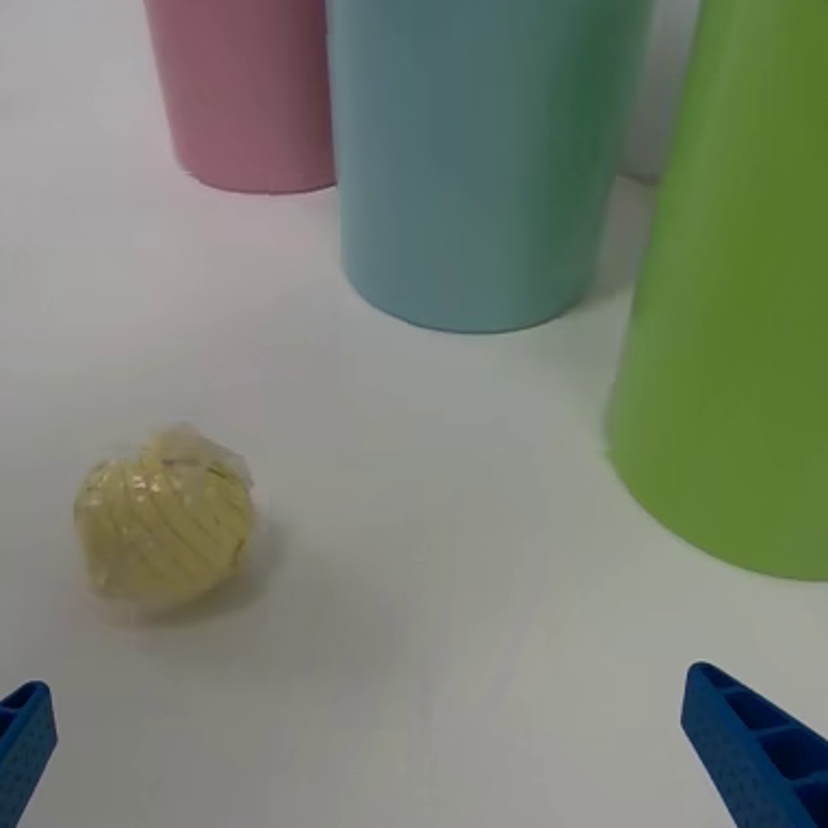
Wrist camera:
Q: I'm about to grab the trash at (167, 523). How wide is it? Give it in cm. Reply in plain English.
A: The trash at (167, 523) is roughly 6.6 cm across.
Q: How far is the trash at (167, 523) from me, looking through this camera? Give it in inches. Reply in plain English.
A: The trash at (167, 523) lies at roughly 12.2 in from the camera.
